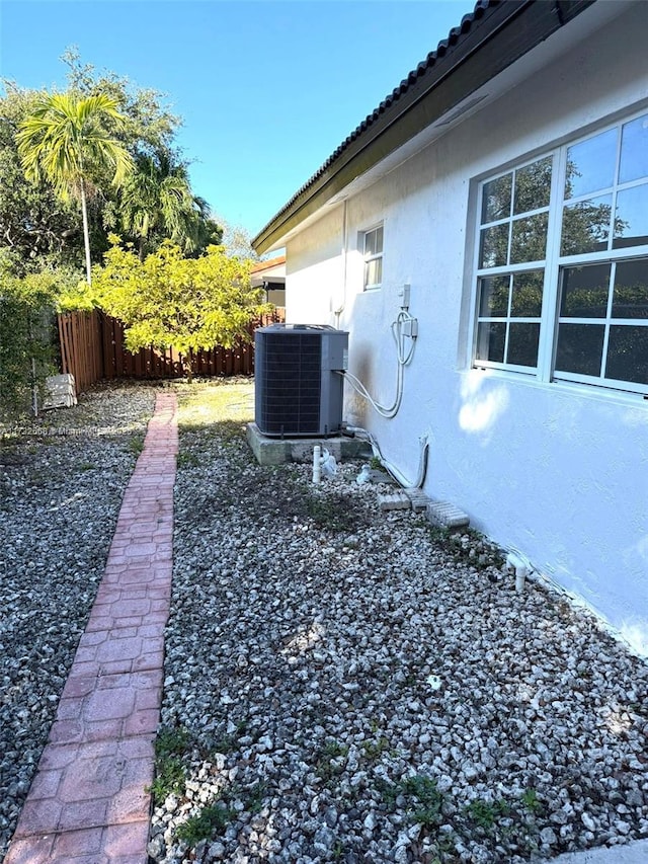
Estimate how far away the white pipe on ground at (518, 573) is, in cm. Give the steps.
Endpoints: (511, 553), (522, 593)
Actual size ~ 28.9 cm
Size in the image = sqrt((522 - 511)**2 + (593 - 553)**2) = 41 px
Focal length ~ 550 px
Distance = focal length * actual size / size in the image = 550 * 28.9 / 41 = 387.7 cm
